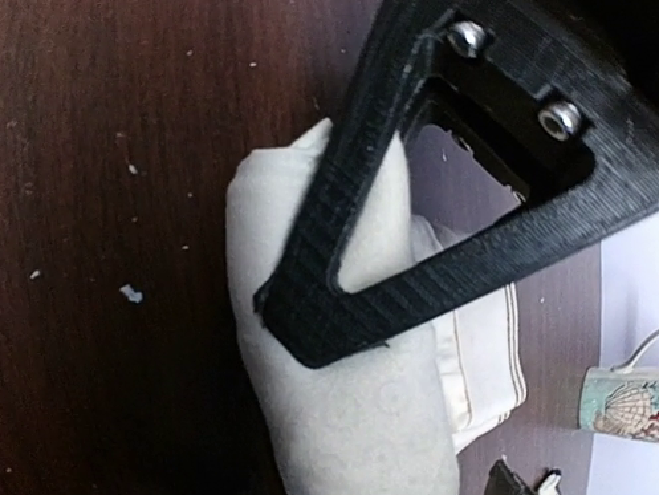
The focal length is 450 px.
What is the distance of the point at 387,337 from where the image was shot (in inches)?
3.01

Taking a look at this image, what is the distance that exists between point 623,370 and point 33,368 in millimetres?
504

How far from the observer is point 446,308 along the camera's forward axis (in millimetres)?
73

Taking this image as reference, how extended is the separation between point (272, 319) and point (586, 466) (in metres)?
0.622

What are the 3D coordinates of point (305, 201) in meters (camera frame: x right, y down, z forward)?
(-0.004, -0.008, 0.079)

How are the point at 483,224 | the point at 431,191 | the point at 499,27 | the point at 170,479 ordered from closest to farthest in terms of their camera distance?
the point at 499,27 < the point at 170,479 < the point at 431,191 < the point at 483,224

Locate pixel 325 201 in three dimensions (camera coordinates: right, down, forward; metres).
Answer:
(-0.001, -0.008, 0.078)

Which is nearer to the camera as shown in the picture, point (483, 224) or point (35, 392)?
point (35, 392)

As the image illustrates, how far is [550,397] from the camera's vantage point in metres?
0.305

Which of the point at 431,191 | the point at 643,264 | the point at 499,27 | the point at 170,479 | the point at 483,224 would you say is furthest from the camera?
the point at 643,264

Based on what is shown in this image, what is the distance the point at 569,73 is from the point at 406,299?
4.6 centimetres

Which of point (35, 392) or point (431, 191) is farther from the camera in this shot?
point (431, 191)

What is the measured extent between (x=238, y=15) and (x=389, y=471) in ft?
0.349

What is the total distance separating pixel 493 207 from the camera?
0.210 metres

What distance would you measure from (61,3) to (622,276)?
0.594m

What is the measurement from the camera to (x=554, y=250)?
0.214ft

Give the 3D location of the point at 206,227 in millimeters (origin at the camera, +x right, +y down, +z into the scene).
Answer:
(-27, -4, 94)

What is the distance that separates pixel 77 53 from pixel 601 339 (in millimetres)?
614

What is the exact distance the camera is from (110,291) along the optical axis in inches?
3.07

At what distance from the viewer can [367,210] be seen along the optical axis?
3.21 inches

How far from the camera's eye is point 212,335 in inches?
3.74

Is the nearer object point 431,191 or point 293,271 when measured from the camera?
point 293,271

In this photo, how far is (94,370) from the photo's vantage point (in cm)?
7.5
